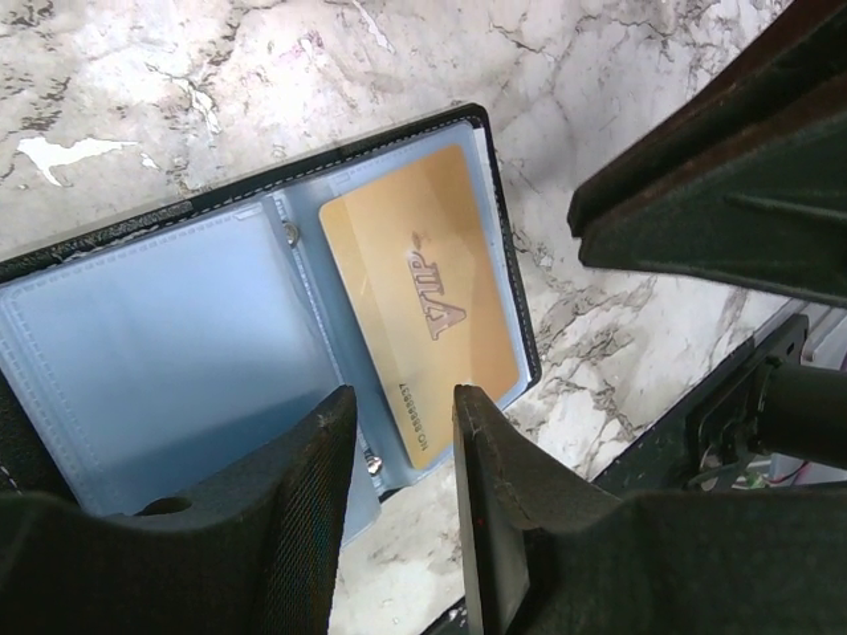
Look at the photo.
To reach the card holder @ (115, 358) from the image centre, should the gripper move away from or towards the image's right edge?
Answer:
away from
If one arm comes in from the left edge of the photo and another from the right, which arm is nearer to the card holder @ (115, 358), left or right?
Answer:
left
